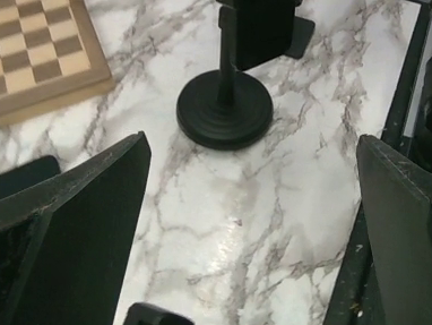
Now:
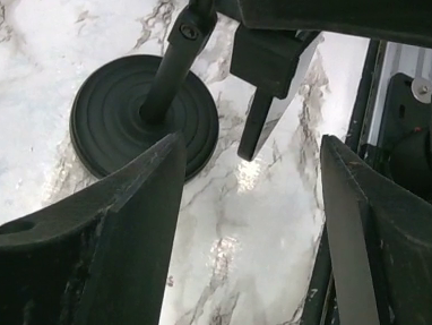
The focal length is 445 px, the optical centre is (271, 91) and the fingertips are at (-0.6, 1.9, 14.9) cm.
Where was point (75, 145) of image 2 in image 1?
[181, 126]
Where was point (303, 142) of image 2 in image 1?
[345, 134]
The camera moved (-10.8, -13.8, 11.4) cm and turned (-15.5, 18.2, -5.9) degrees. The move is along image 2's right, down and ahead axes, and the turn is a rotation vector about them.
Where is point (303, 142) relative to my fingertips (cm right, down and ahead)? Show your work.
In image 1: (345, 134)
Lens distortion: small
Without the rotation = (345, 134) rotated by (15.5, -18.2, 5.9) degrees = (203, 12)
Parallax in y = 12 - 142 = -130 px
Pixels from centre = 12 - 91 = -79 px
Depth = (focal length * move down - pixels from centre * move ahead) / parallax = (445 * (-13.8) - (-79) * 11.4) / (-130) = (-6141 - (-900.6)) / (-130) = -5240.4 / (-130) = 40.3 cm
Right of the camera = (x - centre x) * depth / focal length = (303 - 271) * 40.3 / 445 = 2.9 cm
Down from the camera = (y - centre y) * depth / focal length = (142 - 91) * 40.3 / 445 = 4.6 cm
Offset = (right, down, depth) - fingertips = (2.9, 4.6, 40.3) - (-0.6, 1.9, 14.9) = (3.5, 2.7, 25.4) cm
If I closed now, would that point be between the fingertips? no
